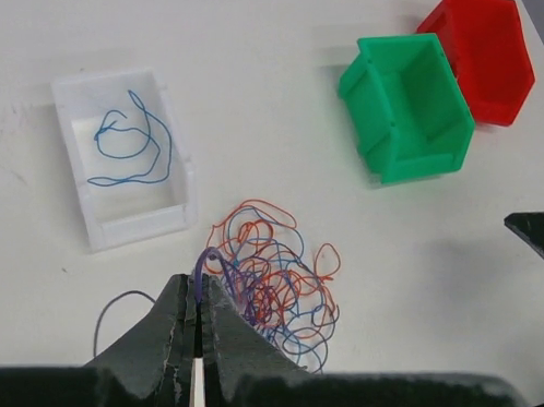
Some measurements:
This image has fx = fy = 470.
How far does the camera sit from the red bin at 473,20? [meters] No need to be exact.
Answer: Close to 0.68 m.
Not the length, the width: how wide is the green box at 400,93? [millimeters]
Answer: I'd say 134 mm.
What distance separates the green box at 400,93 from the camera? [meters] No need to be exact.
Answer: Around 0.67 m.
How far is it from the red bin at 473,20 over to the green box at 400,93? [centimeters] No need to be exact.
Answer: About 16 cm, straight-line.
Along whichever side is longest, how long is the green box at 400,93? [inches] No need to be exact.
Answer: close to 7 in
